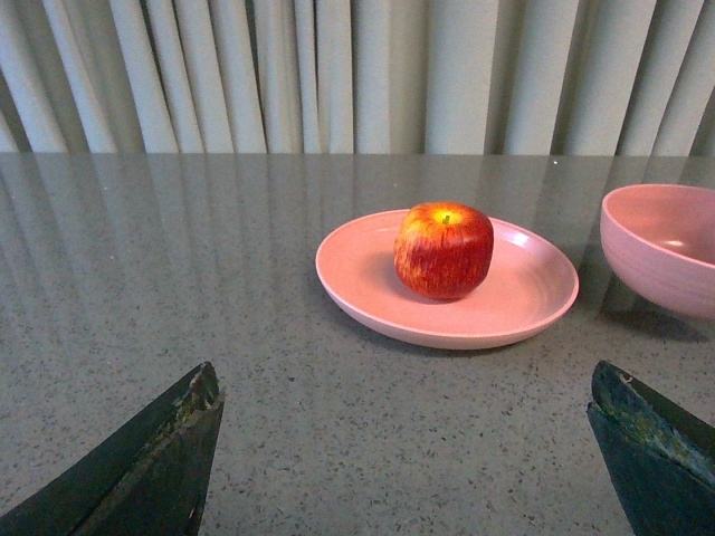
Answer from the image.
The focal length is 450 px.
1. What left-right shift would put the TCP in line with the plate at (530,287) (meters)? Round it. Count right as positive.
0.12
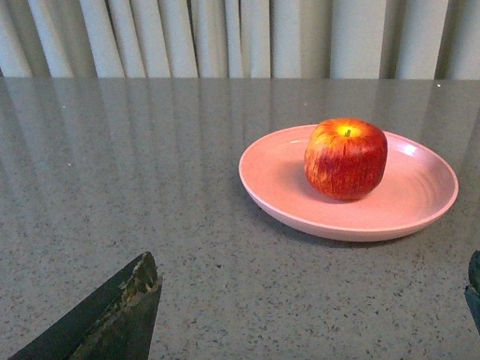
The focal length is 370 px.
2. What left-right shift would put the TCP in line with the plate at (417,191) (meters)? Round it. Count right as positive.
0.12
